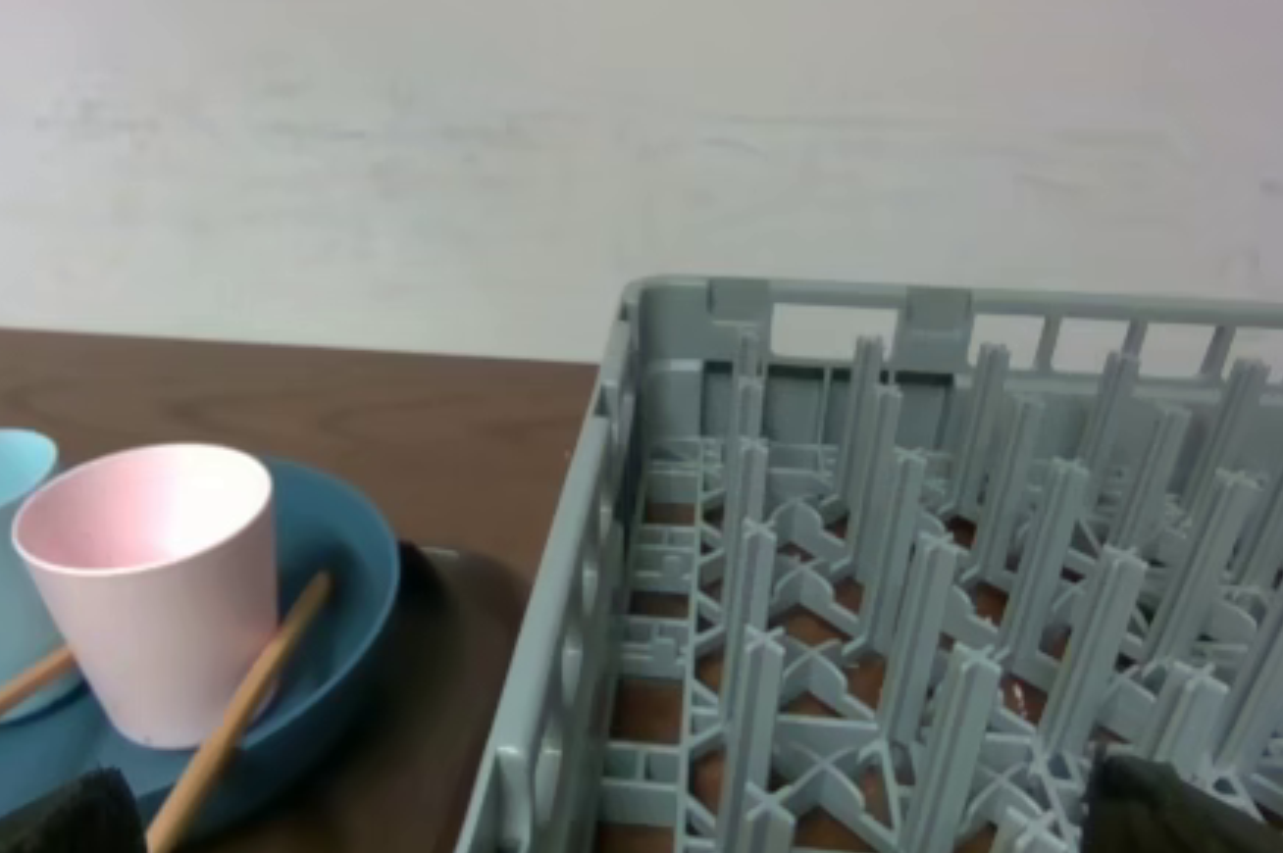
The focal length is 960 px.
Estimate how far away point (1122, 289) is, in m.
0.559
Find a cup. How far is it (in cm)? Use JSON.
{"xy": [145, 530], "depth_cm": 32.3}
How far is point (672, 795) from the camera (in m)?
0.295
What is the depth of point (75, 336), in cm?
66.1
